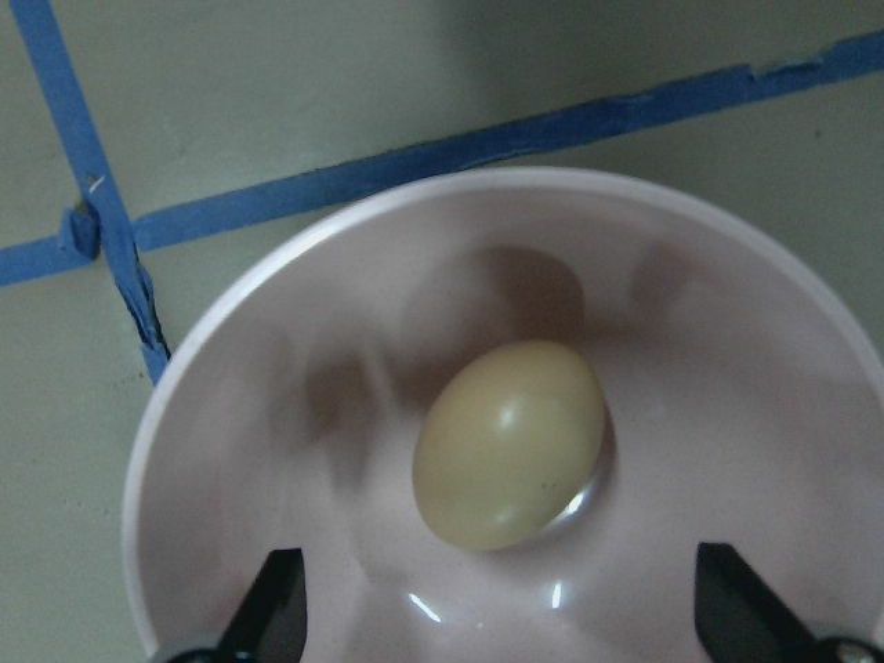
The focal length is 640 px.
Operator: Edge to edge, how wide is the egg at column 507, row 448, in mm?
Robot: 56mm
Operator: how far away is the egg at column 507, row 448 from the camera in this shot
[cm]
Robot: 14.9cm
